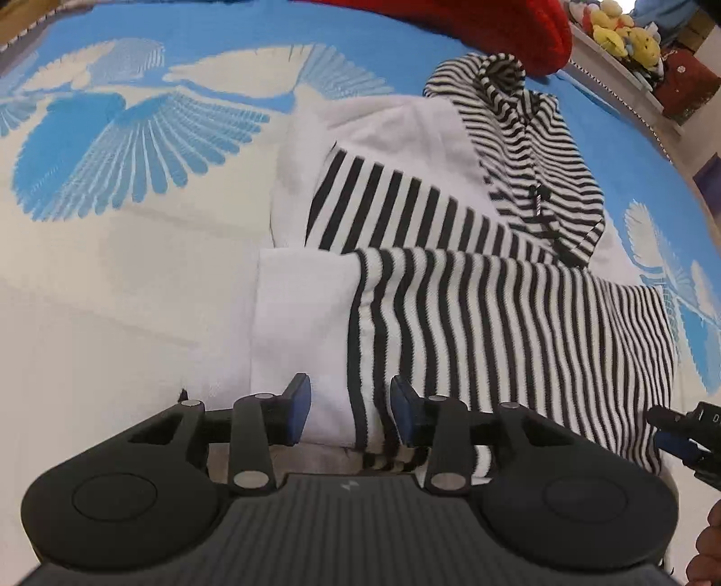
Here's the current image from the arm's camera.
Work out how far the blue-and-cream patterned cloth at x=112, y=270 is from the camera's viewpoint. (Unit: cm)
Its depth is about 17.1 cm.
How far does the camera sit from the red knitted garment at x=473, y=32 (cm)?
The depth is 45.1 cm.
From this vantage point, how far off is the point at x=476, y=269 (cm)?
It's 22.2 cm away.
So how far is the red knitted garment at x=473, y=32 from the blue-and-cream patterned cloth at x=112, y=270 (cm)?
Somewhere around 68.1 cm.
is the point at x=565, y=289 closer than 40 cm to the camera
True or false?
true
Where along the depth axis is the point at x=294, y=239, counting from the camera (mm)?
Roughly 195 mm from the viewpoint.
